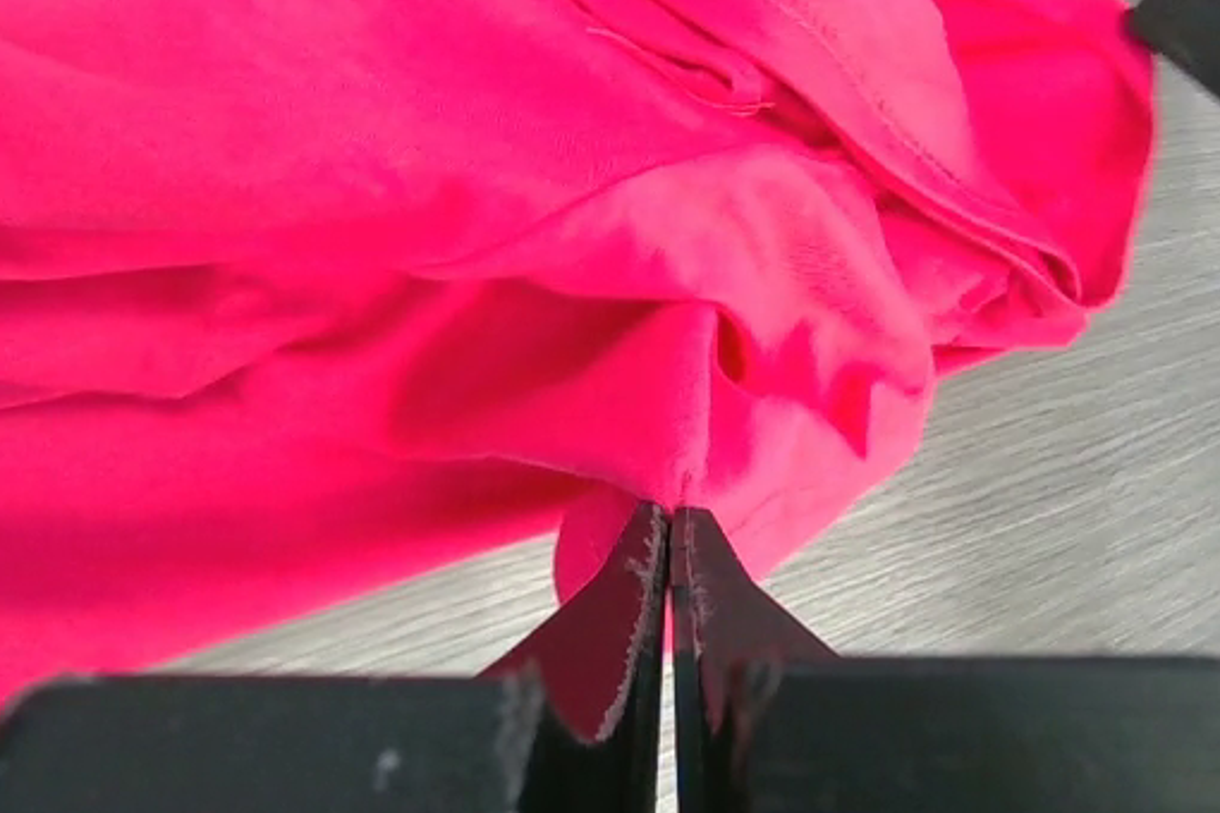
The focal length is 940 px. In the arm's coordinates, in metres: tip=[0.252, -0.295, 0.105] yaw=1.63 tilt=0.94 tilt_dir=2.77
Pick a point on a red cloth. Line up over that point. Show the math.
Red cloth: pixel (419, 199)
Going straight down, the gripper lands at: (515, 480)
Error right in the picture ≈ -0.025 m
Error up in the picture ≈ 0.059 m
Picture right, in the arm's axes = (cos(yaw), sin(yaw)) = (cos(1.63), sin(1.63)) = (-0.059, 0.998)
Picture up, in the arm's axes = (-sin(yaw), cos(yaw)) = (-0.998, -0.059)
Move = error right × picture right + error up × picture up = -0.025 × (-0.059, 0.998) + 0.059 × (-0.998, -0.059) = (-0.057, -0.028) m
Target = tip + move = (0.252, -0.295) + (-0.057, -0.028) = (0.195, -0.323) m
Length of the move = √((-0.057)² + (-0.028)²) = 0.064 m
Lined up before moving (within 0.02 m)? 0.064 ≥ 0.02, so no
